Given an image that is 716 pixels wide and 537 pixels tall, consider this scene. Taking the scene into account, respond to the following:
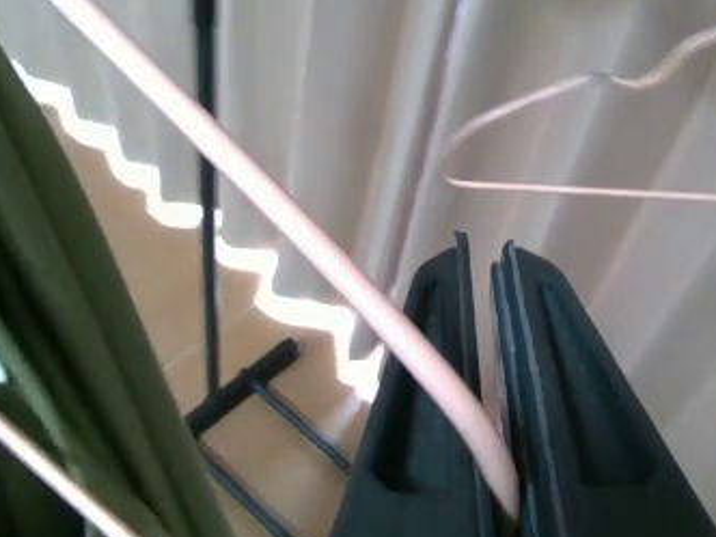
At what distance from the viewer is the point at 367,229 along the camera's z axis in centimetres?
108.7

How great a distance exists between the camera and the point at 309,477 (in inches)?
47.35

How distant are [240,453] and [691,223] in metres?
0.841

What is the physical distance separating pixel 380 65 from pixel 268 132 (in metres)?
0.280

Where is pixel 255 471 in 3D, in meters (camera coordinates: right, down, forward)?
(-0.170, 0.348, 1.206)

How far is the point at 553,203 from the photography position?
0.816 m

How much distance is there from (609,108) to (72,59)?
1085mm

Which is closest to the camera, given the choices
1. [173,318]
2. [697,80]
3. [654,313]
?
[697,80]

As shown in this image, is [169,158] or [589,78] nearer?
[589,78]

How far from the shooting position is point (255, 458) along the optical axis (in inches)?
48.03

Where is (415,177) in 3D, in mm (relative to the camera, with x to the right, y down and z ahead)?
(81, -121, 957)

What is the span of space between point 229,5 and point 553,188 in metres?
0.523

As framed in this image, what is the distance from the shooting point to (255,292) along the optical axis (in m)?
1.423

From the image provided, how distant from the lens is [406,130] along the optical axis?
3.002ft

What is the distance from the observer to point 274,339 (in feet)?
4.478

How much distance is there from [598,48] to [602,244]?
231mm

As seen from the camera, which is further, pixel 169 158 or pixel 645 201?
pixel 169 158

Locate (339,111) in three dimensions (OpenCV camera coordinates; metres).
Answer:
(-0.021, -0.213, 0.977)

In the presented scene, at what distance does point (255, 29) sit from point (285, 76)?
2.82 inches

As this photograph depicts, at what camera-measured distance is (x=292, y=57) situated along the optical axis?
0.974 metres

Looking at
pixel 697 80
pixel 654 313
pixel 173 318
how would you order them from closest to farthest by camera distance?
pixel 697 80 < pixel 654 313 < pixel 173 318

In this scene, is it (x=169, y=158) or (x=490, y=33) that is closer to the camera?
(x=490, y=33)

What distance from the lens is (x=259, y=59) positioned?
101.1 cm
